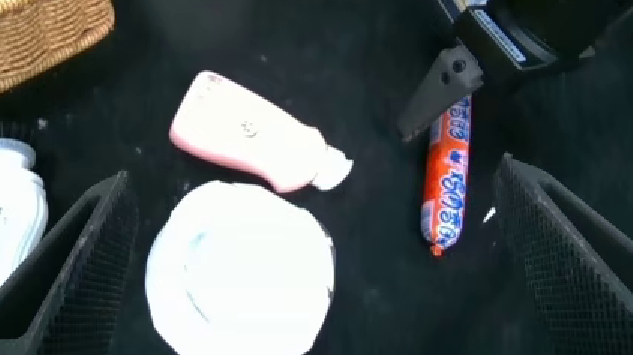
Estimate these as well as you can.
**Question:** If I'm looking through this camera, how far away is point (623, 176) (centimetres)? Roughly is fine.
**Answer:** ~47 cm.

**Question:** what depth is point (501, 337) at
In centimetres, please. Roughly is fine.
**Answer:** ~34 cm.

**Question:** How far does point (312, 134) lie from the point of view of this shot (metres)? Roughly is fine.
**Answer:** ~0.32 m.

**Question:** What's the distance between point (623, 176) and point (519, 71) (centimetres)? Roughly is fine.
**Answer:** ~27 cm.

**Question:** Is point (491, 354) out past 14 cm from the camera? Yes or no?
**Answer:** Yes.

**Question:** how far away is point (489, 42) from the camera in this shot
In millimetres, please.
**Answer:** ~281 mm.

